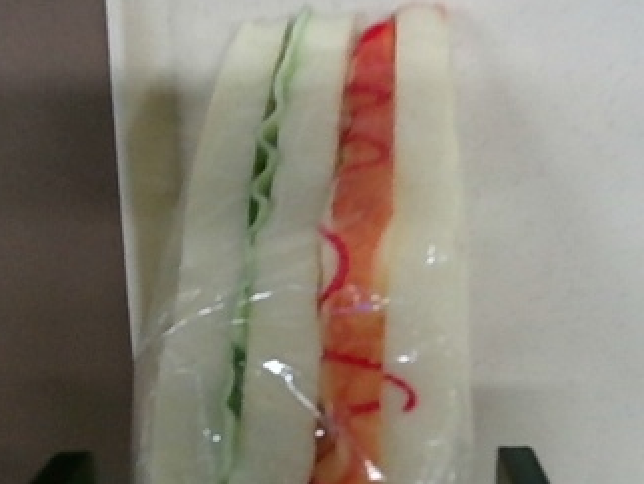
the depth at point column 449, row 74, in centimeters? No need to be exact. 16
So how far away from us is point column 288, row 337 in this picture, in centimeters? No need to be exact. 13
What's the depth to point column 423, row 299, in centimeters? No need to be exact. 13
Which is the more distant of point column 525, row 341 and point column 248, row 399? point column 525, row 341
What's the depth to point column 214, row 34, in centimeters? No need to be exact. 18
